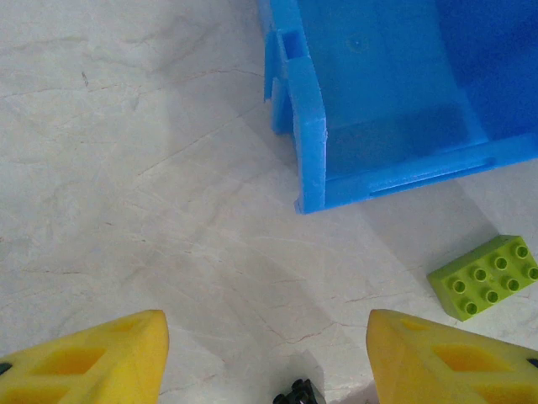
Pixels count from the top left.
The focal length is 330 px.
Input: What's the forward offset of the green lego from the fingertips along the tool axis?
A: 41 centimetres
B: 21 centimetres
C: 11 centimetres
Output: C
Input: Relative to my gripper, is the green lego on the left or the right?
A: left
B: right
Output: B
